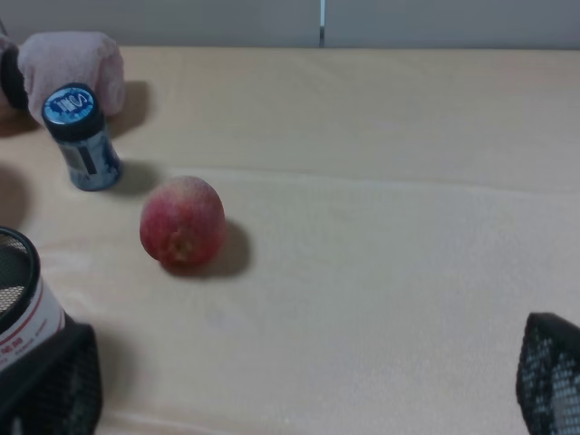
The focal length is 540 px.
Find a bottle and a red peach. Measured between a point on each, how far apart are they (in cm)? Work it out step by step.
Bottle: pixel (73, 117), depth ≈ 46.1 cm
Red peach: pixel (182, 231), depth ≈ 41.9 cm
Gap in the image plane ≈ 13.6 cm
Depth gap = 46.1 - 41.9 = 4.2 cm
Total distance = √(gap in the image plane² + depth gap²) = √(13.6² + 4.2²) = 14.2 cm
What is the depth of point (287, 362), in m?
0.40
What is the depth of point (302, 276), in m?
0.45
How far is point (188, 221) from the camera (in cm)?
41.7
